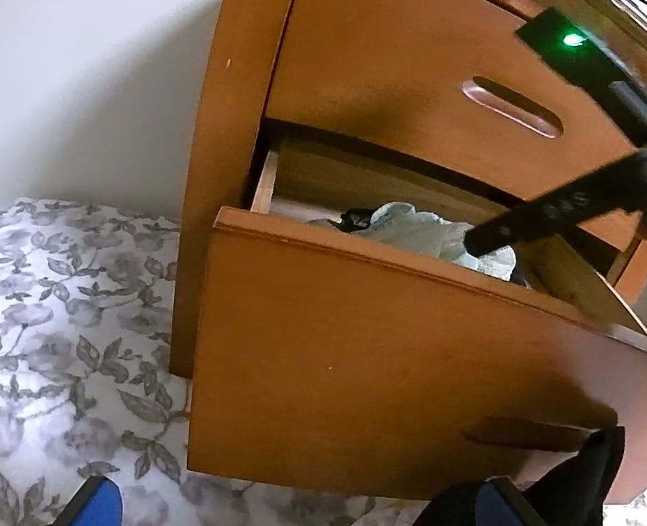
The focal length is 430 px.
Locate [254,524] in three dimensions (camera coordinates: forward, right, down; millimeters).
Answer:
(297, -55, 210)

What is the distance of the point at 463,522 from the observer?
0.166 metres

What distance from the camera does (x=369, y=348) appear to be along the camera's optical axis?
0.169m

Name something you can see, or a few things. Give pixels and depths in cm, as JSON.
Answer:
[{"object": "wooden nightstand", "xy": [227, 109], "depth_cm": 30.0}]

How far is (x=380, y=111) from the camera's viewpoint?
1.029 feet

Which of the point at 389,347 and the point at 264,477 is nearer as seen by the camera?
the point at 389,347

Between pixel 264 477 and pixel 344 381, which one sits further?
pixel 264 477

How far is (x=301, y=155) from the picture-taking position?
1.414 feet

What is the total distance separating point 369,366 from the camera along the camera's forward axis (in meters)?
0.173

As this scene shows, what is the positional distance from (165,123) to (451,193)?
476mm

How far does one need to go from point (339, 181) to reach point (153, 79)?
40.8 cm

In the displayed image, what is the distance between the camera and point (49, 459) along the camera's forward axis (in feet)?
0.931

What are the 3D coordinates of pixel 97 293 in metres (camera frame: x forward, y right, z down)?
(0.491, -0.287, 0.028)

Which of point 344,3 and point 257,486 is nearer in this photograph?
point 344,3

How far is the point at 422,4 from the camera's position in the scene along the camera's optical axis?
271 mm

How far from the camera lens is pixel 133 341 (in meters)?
0.438

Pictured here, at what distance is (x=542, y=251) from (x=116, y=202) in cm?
69.6
